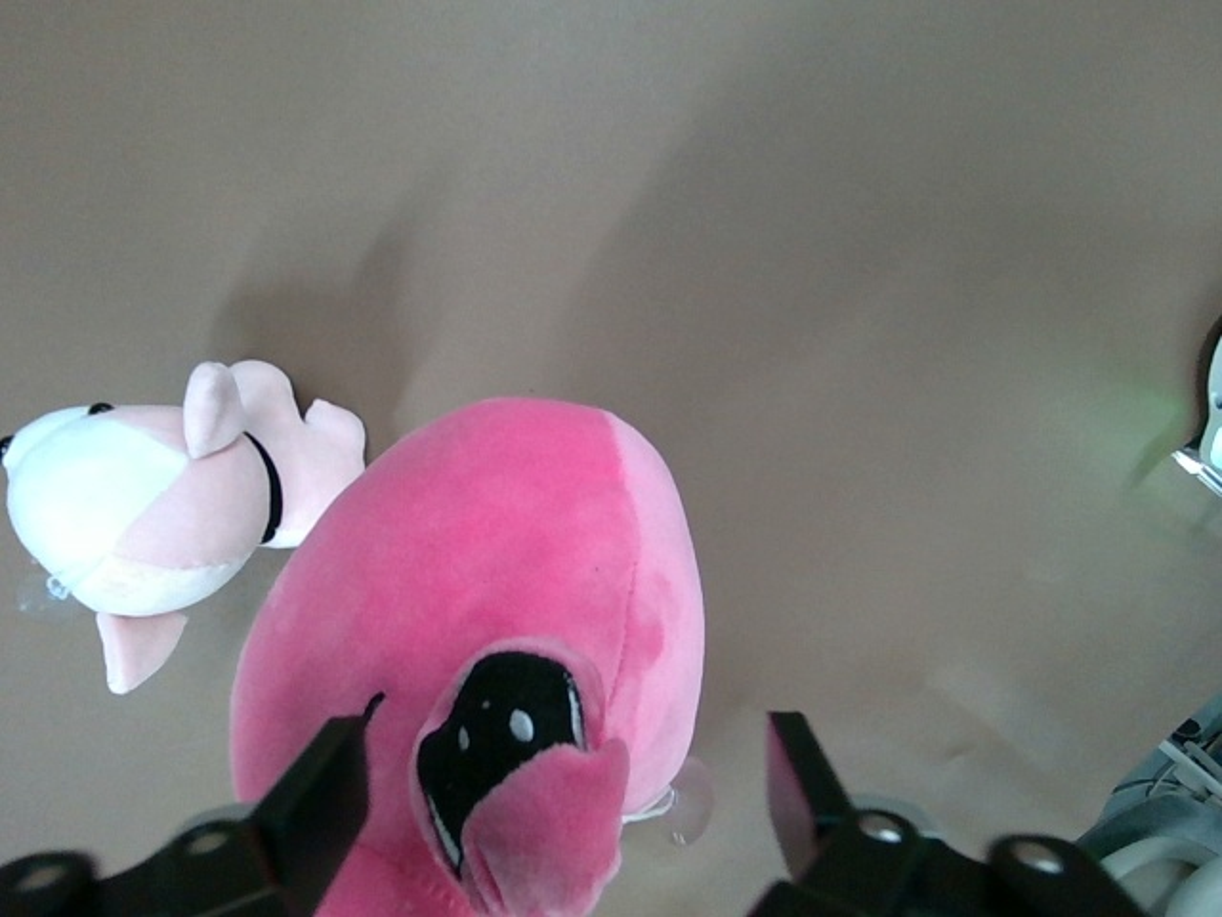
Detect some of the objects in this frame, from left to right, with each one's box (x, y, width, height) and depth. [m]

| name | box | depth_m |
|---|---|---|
| white dog plush toy | [0, 361, 365, 332] | 0.324 |
| pink plush toy | [231, 399, 472, 518] | 0.168 |

